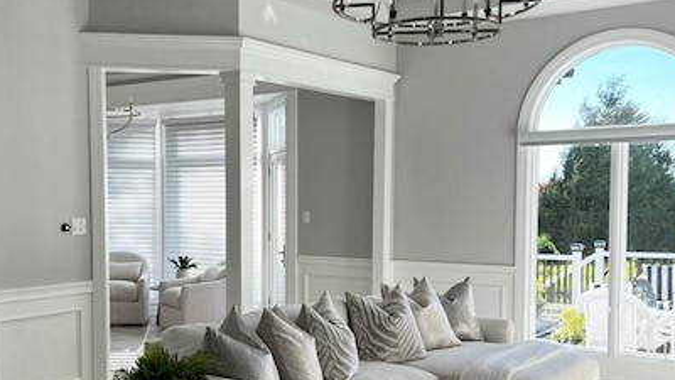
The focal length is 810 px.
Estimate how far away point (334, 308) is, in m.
4.707
